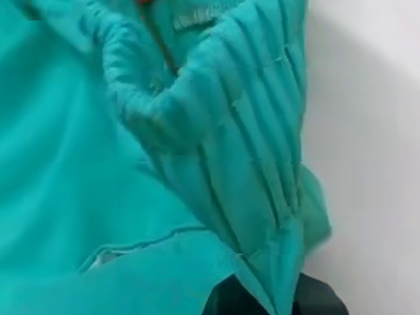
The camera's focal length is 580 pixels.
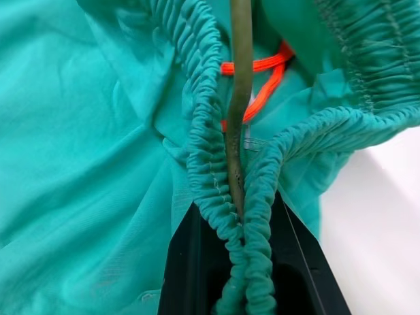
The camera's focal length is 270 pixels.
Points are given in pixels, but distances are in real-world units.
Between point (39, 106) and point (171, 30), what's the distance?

8.5 cm

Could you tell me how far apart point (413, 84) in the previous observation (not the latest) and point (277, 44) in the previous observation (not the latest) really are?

12.4 cm

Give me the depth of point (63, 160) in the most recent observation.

12.1 cm

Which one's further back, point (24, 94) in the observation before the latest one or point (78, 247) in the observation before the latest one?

point (24, 94) in the observation before the latest one

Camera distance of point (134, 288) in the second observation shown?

10.2 cm

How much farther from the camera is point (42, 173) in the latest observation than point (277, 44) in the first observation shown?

4.0 cm

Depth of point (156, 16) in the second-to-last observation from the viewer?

15.4 cm

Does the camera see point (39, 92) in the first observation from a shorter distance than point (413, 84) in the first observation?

yes

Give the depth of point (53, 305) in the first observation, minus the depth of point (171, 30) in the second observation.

4.0 cm

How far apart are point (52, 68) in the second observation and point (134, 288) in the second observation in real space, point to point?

10.9 cm

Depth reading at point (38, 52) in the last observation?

13.2 cm

